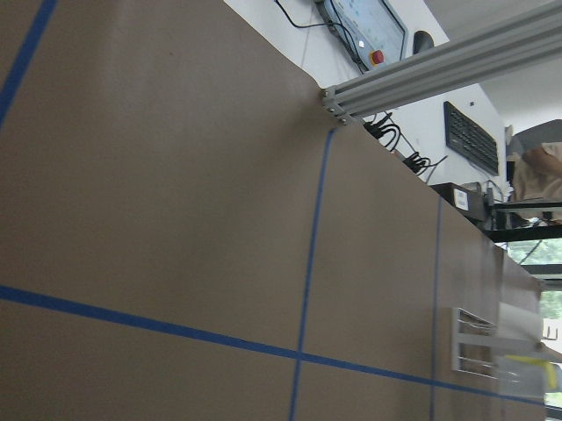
The camera sees point (x=163, y=23) at a depth of 0.453 m.
Point (x=219, y=227) is at a depth of 0.479 m.
Ranking point (x=301, y=309) and point (x=384, y=152) by depth, the farther comes out as point (x=384, y=152).
